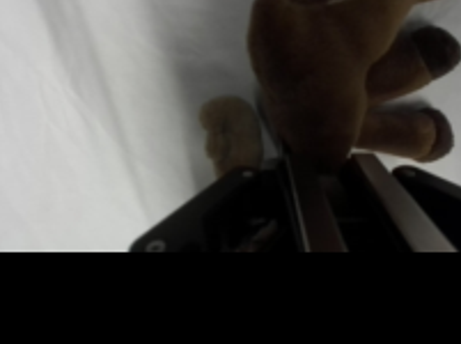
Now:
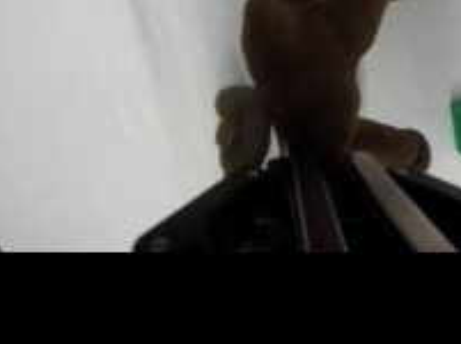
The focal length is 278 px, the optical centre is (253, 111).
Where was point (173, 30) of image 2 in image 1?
[95, 150]
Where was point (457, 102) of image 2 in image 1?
out of view
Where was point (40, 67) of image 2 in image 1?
out of view
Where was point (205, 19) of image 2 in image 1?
[145, 131]
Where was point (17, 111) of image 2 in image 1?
out of view
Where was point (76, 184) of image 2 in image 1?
out of view
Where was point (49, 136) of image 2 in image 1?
out of view
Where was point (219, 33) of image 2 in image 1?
[169, 150]
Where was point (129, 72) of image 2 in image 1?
[31, 212]
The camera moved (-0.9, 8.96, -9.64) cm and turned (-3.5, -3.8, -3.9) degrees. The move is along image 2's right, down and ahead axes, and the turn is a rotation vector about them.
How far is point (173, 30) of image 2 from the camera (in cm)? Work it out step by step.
Match in image 1: (95, 150)
Lens distortion: small
With the camera's turn undone = (95, 150) rotated by (3.5, 3.8, 3.9) degrees = (118, 122)
Shift in y = 122 - 30 = 92 px
Pixels from centre = 122 - 111 = 11 px
Depth = (focal length * move down - pixels from centre * move ahead) / shift = (278 * 8.96 - 11 * (-9.64)) / 92 = (2490.88 - (-106.04)) / 92 = 2596.92 / 92 = 28.2 cm
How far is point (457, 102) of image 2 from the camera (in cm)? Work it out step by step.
Match in image 1: out of view, so can't triangulate
Depth ≈ 27.8 cm
